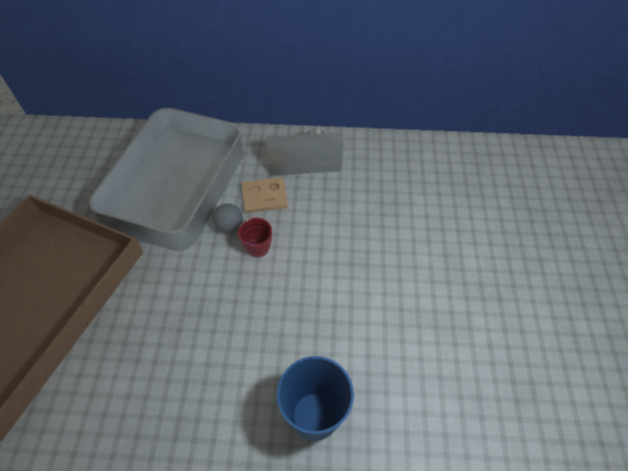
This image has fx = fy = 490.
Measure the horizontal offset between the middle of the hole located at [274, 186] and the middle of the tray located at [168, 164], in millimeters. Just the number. 167
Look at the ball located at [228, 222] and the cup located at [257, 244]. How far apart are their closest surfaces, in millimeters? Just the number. 16
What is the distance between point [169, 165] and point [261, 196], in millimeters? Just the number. 179
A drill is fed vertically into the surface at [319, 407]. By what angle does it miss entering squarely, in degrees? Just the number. 0
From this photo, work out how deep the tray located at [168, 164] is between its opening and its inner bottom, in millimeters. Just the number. 46
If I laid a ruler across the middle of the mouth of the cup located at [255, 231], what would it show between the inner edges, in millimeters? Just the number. 45
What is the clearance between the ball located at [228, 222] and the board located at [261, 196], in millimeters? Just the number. 14
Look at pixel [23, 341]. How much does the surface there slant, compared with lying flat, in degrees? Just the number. 0
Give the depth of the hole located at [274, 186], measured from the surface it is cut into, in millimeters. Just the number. 7
